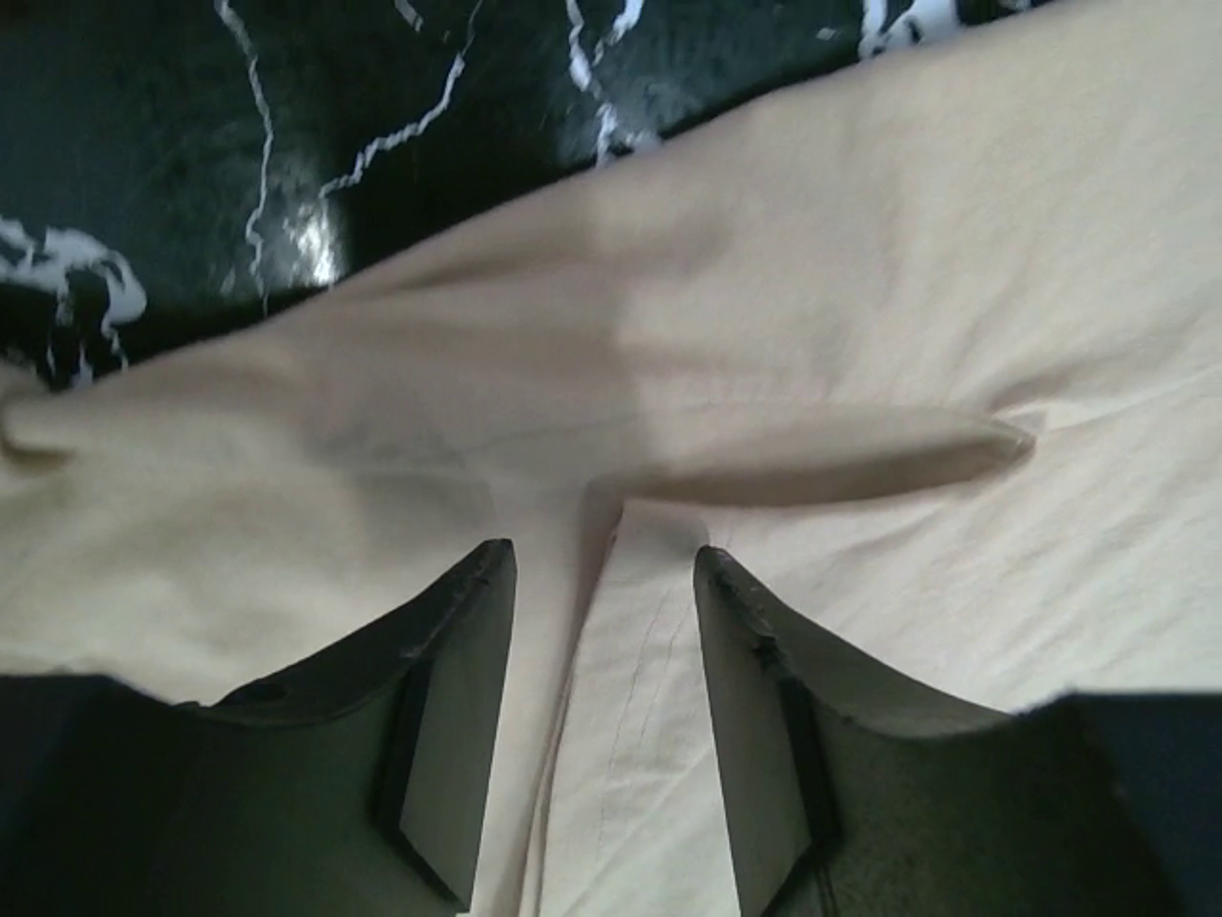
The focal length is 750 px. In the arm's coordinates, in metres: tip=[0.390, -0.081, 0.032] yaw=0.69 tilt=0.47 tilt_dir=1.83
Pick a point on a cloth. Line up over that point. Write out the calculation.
Cloth: at (881, 339)
Spot straight below the gripper: (590, 522)
Error right in the image ≈ 0.060 m
Error up in the image ≈ 0.040 m
Image right, in the arm's axes = (cos(yaw), sin(yaw)) = (cos(0.69), sin(0.69)) = (0.771, 0.637)
Image up, in the arm's axes = (-sin(yaw), cos(yaw)) = (-0.637, 0.771)
Move = error right · image right + error up · image up = 0.060 · (0.771, 0.637) + 0.040 · (-0.637, 0.771) = (0.021, 0.069) m
Target = tip + move = (0.390, -0.081) + (0.021, 0.069) = (0.411, -0.012) m
Length of the move = √(0.021² + 0.069²) = 0.072 m
Lined up to begin with (within 0.02 m)? 0.072 ≥ 0.02, so no
